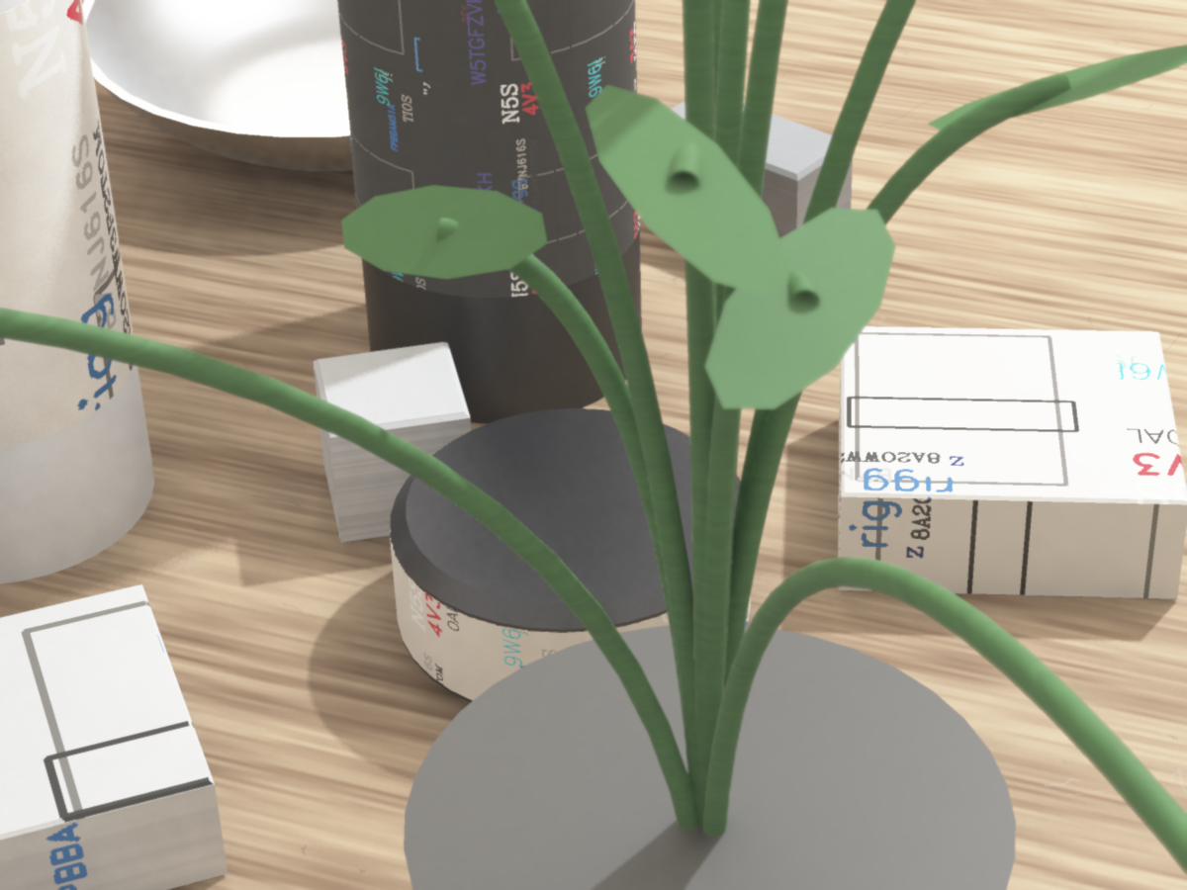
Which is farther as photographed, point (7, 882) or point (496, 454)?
point (496, 454)

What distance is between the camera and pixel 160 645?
0.60m

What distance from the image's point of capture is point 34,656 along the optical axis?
59.4 cm

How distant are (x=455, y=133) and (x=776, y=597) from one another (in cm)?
30.4

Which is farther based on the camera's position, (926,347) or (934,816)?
(926,347)

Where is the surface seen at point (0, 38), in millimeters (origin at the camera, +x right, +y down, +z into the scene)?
(-131, -90, 585)

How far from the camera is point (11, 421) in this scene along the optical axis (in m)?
0.64

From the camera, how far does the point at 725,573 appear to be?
1.349 feet

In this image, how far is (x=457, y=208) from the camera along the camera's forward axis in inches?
15.54

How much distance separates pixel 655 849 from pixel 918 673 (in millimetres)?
190

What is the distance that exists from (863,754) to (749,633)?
74 mm

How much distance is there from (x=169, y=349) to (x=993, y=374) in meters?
0.35

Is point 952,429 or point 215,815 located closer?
point 215,815

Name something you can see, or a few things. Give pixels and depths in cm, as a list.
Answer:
- cube [397, 403]: 65.9 cm

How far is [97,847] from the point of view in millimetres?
557

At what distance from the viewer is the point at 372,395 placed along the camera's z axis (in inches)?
26.08

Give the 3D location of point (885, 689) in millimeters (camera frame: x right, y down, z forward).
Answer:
(52, 44, 476)

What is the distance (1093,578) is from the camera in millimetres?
640
